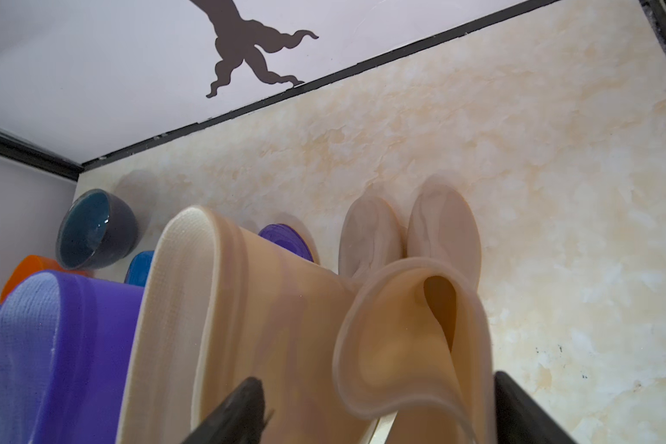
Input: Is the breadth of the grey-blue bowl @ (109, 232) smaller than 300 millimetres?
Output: yes
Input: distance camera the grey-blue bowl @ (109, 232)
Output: 50.1 centimetres
